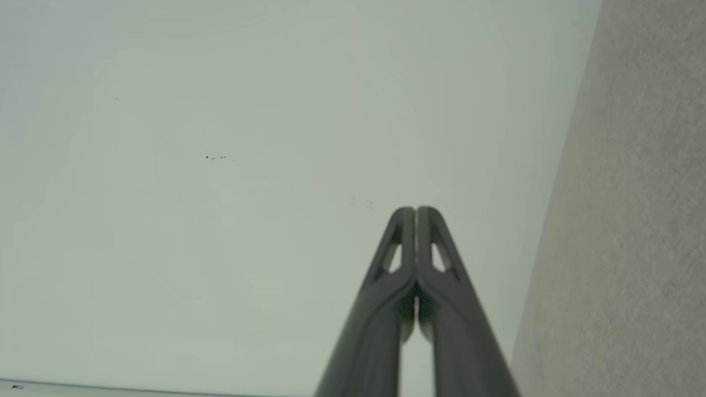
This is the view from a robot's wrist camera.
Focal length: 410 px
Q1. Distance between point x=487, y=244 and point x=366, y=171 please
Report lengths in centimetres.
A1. 26.9

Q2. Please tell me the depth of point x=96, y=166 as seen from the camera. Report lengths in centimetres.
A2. 77.7

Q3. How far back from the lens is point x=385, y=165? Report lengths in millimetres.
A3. 676

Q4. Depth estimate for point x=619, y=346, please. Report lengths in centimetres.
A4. 25.5

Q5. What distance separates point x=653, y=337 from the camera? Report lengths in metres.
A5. 0.216

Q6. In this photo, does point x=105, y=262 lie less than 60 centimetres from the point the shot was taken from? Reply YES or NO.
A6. NO

